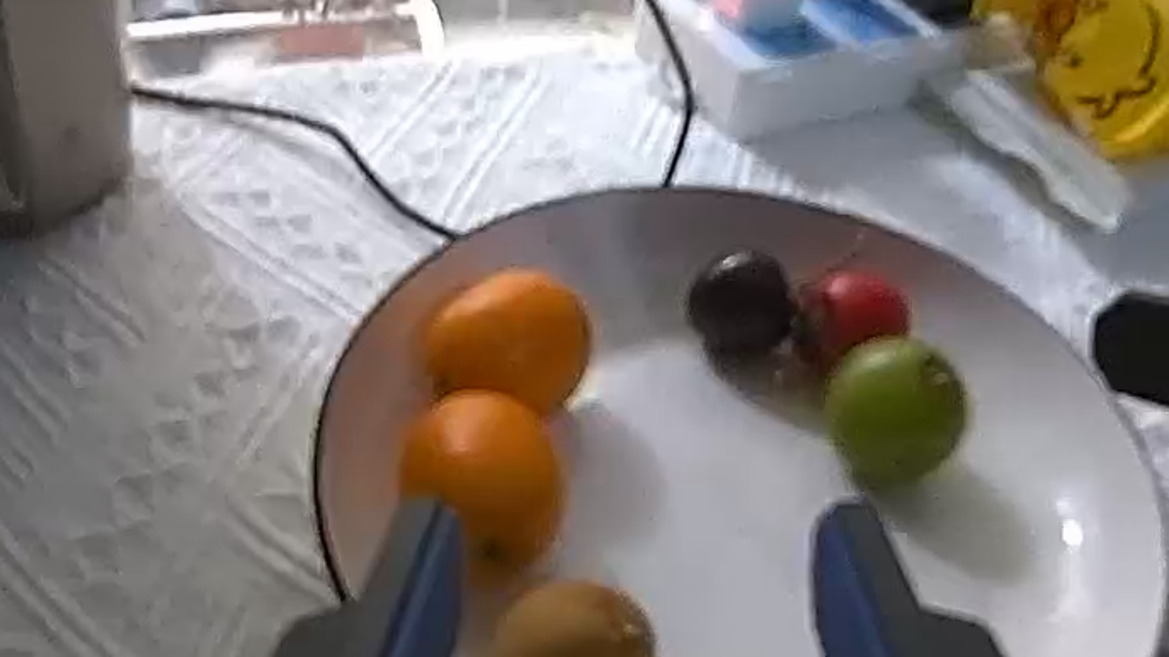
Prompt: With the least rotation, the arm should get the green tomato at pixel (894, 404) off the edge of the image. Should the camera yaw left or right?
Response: left

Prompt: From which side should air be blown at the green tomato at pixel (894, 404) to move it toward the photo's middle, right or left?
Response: right

